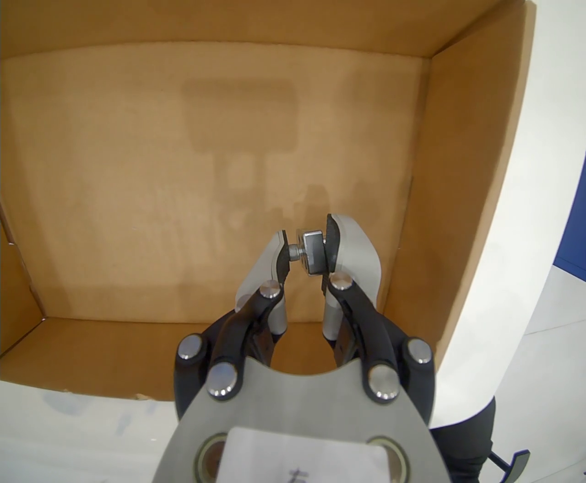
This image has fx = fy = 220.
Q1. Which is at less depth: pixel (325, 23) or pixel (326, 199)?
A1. pixel (325, 23)

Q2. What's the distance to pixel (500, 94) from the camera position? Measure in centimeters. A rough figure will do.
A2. 9

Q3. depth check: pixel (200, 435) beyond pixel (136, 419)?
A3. no

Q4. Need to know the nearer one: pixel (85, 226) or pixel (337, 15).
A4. pixel (337, 15)

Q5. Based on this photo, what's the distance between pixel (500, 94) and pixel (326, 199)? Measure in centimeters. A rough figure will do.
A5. 10

